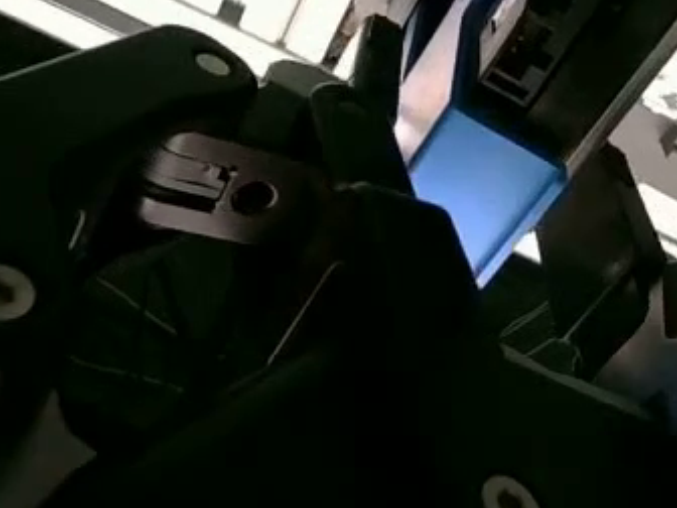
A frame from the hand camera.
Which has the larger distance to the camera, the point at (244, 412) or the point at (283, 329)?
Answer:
the point at (283, 329)
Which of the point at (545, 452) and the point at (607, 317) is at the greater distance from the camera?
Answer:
the point at (607, 317)
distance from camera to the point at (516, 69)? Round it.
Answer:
0.11 m
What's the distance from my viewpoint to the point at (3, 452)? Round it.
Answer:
0.07 m
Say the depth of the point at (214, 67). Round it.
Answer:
0.11 m
